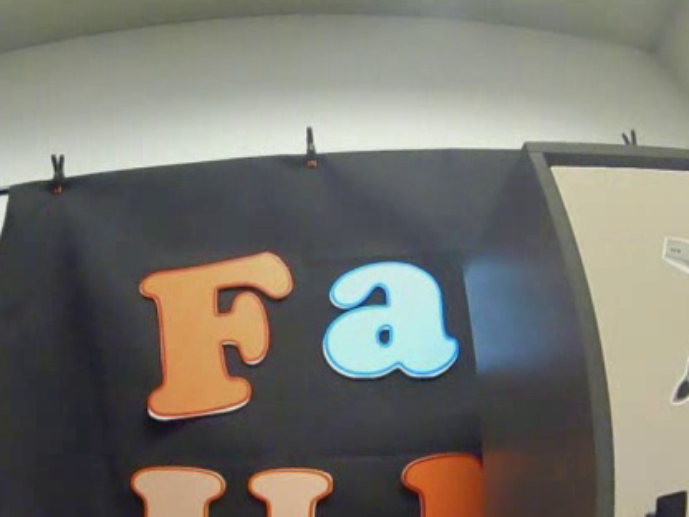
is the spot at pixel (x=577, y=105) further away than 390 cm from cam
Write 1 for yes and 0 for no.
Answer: 0
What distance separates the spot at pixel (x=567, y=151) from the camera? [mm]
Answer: 526 mm
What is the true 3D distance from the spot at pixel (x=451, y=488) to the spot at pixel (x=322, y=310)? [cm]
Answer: 39.3 cm
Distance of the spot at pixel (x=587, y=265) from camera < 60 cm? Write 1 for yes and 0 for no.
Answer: 1
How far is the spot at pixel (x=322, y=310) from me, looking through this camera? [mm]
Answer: 893 mm
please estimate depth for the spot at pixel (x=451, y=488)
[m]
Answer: 0.716 m
